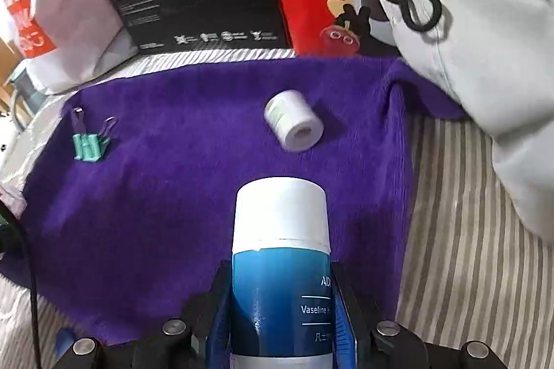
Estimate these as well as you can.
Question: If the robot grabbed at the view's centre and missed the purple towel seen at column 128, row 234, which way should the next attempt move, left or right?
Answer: Left.

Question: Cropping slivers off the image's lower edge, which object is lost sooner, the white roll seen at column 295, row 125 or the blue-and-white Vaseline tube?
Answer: The blue-and-white Vaseline tube.

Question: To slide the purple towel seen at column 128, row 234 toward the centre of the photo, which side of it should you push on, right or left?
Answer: Left.

